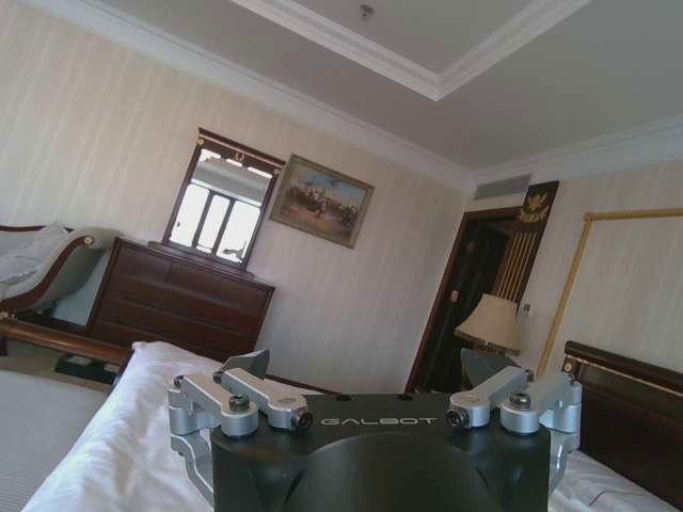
Which lies at the greater depth: the point at (537, 307) or the point at (665, 66)?

The point at (537, 307)

Which lies at the greater depth: the point at (529, 276) or the point at (366, 194)?

The point at (366, 194)

If I'm looking through this camera, how far away is the point at (20, 233)?

Approx. 10.0 feet

What's the camera depth reading for the point at (179, 102)?

Approx. 11.2 feet

What distance separates the point at (170, 245) from the camera?

Approx. 11.2 feet

What's the distance between the point at (366, 194) and the point at (529, 276)?

Approx. 5.2 feet

